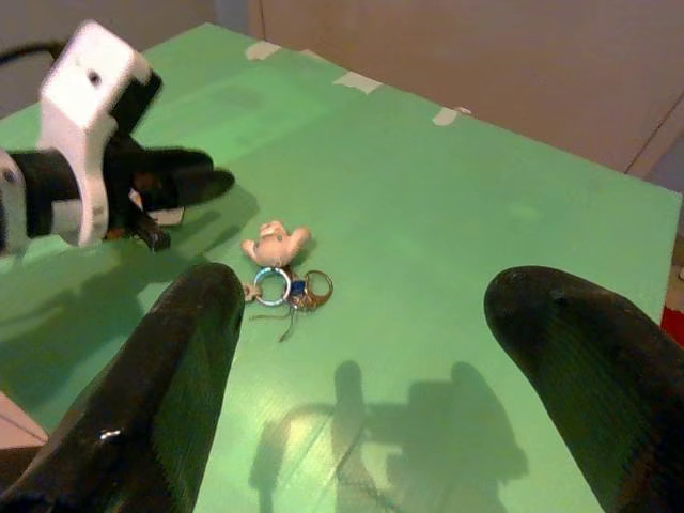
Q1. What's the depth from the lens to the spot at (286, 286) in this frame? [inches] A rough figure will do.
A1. ~12 inches.

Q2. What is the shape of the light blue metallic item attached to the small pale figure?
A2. A circular ring

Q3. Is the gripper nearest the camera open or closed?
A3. The gripper is open.

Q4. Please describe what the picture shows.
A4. A green tabletop holds a small pale figure attached to metal rings, with dark gripper fingers in the foreground and a black and white robotic device at the left.

